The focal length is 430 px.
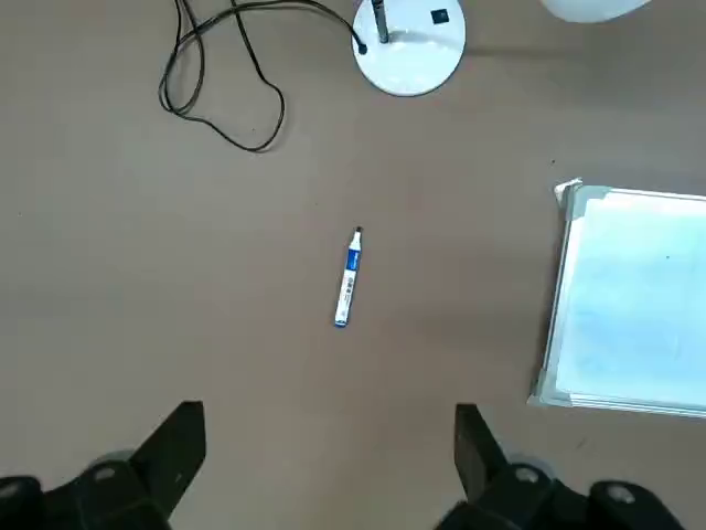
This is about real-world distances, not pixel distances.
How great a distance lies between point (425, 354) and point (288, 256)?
9.06 inches

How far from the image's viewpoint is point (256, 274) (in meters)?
0.583

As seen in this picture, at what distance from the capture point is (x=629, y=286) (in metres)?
0.560

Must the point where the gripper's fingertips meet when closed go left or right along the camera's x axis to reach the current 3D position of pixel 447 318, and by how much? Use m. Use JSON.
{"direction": "right", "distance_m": 0.134}

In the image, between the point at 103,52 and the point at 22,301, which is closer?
the point at 103,52

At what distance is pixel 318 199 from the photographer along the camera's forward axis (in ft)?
1.859

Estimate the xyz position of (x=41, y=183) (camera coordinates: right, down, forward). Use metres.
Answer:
(-0.427, -0.119, 0.578)

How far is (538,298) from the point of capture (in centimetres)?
57.4

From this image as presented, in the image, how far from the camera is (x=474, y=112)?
544 millimetres

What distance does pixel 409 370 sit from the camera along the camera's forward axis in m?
0.593

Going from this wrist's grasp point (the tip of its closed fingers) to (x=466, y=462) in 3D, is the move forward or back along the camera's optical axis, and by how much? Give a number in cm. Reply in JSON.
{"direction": "back", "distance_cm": 3.4}

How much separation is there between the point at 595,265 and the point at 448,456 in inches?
13.01

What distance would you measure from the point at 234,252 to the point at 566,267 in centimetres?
44.1

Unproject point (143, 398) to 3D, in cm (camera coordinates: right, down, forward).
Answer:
(-30.4, 18.3, 61.4)

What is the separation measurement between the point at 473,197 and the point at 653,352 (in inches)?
12.67

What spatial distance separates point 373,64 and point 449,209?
0.206m

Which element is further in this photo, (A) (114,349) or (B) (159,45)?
(A) (114,349)

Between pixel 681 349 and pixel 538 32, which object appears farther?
pixel 681 349

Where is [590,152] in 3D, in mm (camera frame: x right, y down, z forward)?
(303, -152, 545)

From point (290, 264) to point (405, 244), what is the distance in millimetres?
156

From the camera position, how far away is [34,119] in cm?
56.6

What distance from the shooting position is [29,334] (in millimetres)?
607

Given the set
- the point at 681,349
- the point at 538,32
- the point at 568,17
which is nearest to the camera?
the point at 568,17

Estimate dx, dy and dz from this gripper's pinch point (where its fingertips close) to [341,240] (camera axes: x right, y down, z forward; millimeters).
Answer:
(-10, -92, 417)

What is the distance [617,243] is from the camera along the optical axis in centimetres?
55.3

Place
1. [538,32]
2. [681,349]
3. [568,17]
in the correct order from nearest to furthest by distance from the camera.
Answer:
[568,17], [538,32], [681,349]

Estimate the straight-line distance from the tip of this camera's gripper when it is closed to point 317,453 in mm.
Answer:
506
